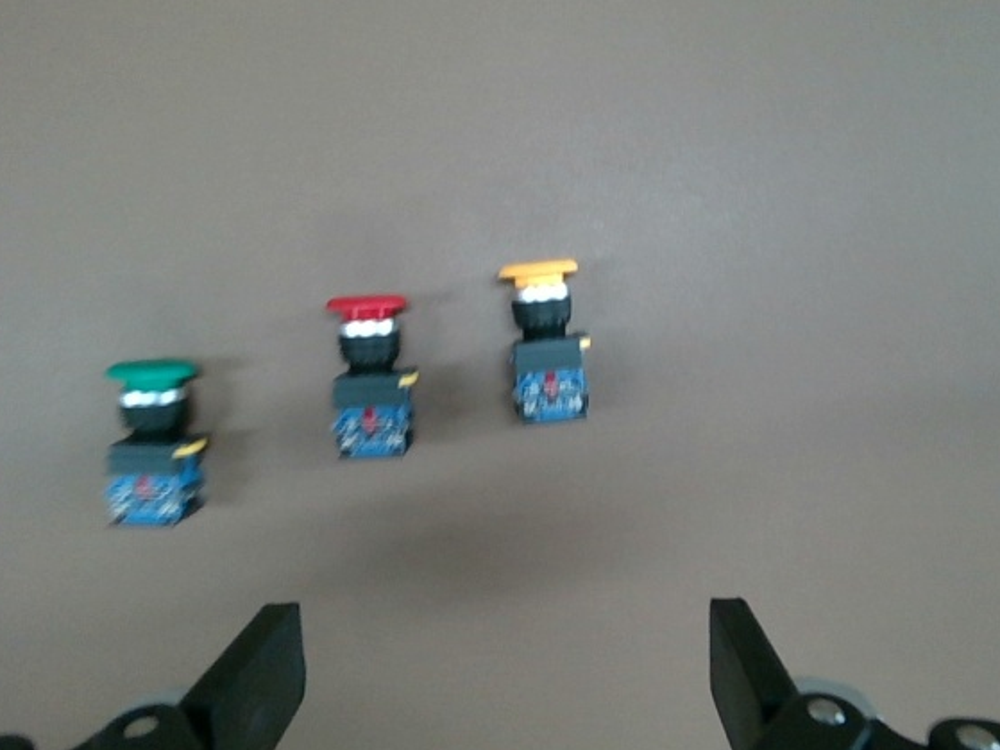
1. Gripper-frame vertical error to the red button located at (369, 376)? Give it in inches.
1.2in up.
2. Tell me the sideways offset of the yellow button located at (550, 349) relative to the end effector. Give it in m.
0.012m to the right.
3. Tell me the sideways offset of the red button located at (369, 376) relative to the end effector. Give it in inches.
3.0in to the left.
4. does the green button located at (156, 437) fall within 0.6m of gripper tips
Yes.
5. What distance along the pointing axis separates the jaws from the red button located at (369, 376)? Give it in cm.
17.9cm.
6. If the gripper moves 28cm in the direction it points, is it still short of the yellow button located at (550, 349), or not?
No.
